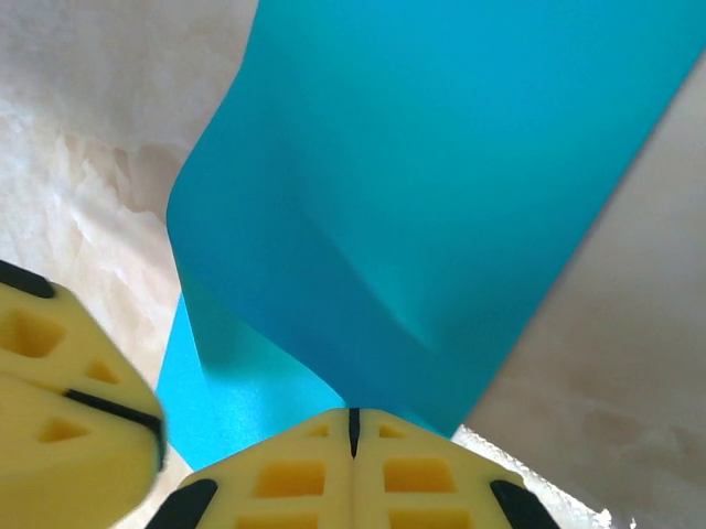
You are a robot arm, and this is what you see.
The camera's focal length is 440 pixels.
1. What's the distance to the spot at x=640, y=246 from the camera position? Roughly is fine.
Roughly 8 cm
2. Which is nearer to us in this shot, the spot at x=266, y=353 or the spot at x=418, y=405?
The spot at x=418, y=405
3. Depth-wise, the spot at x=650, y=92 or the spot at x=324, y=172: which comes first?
The spot at x=650, y=92
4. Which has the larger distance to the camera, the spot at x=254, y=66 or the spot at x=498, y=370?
The spot at x=254, y=66
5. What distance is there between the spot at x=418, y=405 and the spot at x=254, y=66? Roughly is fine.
Roughly 10 cm
